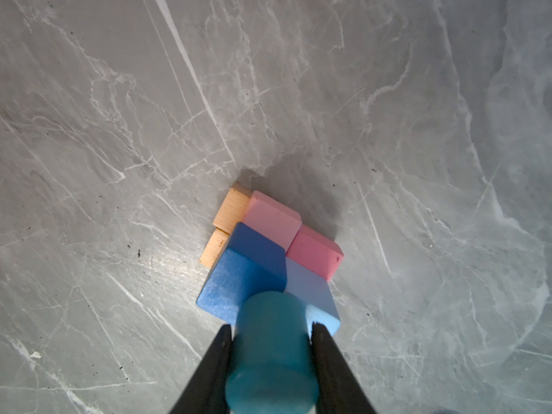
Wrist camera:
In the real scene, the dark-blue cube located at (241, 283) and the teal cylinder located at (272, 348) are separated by 0.033 m, point to point.
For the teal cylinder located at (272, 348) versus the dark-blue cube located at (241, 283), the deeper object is the dark-blue cube.
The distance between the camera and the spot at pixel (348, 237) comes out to 0.166 m.
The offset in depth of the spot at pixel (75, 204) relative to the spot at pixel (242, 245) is 0.049 m.
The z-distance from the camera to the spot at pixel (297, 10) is 0.131 m.
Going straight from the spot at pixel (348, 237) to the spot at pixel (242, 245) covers 0.084 m.
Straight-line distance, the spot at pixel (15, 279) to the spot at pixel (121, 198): 0.099 m.
